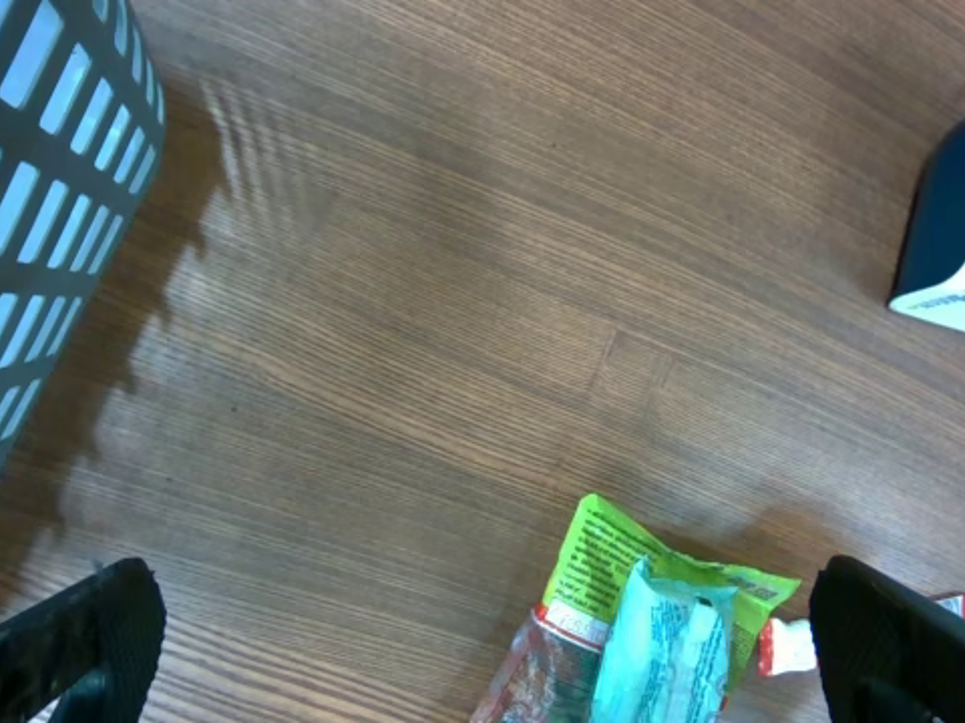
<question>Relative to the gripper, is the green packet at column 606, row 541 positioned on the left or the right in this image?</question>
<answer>Right.</answer>
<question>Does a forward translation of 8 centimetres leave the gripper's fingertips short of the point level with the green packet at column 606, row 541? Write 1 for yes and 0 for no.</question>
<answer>1</answer>
